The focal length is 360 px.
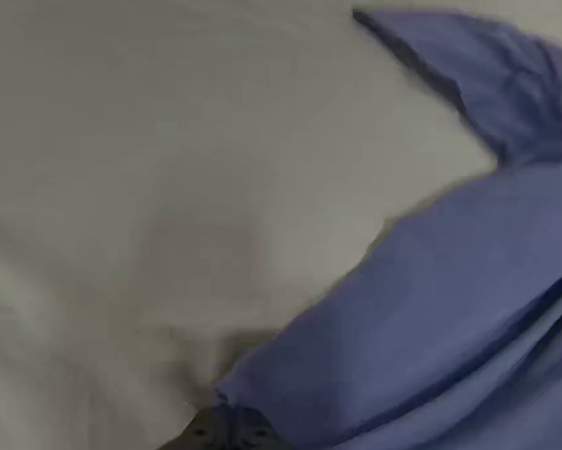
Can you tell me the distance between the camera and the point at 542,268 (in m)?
0.178

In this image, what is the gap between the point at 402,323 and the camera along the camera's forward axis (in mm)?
154

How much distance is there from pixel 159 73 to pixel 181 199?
0.286ft

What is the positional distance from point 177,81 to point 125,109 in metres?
0.034

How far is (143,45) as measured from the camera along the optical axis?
0.661ft

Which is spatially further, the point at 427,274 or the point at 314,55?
the point at 314,55

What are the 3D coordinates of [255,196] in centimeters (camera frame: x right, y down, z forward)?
(-1.1, -1.3, 16.4)

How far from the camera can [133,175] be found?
158mm

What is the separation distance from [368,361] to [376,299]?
0.088 ft

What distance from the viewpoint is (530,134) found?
0.750ft

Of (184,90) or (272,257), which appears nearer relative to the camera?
(272,257)

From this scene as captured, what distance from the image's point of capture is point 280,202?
0.540 ft

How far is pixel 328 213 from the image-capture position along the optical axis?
0.547 ft

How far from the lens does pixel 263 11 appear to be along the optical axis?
239mm

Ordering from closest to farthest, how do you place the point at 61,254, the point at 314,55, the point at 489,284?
1. the point at 61,254
2. the point at 489,284
3. the point at 314,55

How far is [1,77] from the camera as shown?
0.577 ft

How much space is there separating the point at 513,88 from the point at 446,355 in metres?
0.221

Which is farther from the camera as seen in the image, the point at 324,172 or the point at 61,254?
the point at 324,172

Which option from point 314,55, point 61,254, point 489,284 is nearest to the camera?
point 61,254

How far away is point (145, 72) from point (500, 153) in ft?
0.752

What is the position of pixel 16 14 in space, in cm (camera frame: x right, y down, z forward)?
(-20.4, -18.0, 21.1)

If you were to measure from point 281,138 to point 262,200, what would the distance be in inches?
1.52

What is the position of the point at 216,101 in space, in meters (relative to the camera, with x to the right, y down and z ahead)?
(-0.033, -0.066, 0.186)
